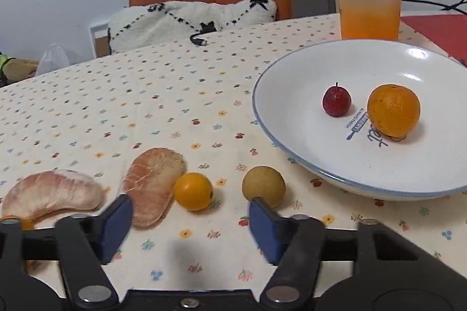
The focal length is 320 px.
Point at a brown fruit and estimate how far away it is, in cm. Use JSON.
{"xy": [263, 183], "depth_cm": 18.4}
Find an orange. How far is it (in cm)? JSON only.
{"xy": [393, 109], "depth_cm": 18.9}
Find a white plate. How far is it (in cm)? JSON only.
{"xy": [438, 172], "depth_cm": 16.5}
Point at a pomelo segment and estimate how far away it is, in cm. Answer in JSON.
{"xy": [154, 185], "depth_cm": 21.0}
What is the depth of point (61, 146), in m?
0.30
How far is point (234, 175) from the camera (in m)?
0.22
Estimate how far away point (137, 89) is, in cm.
36.8
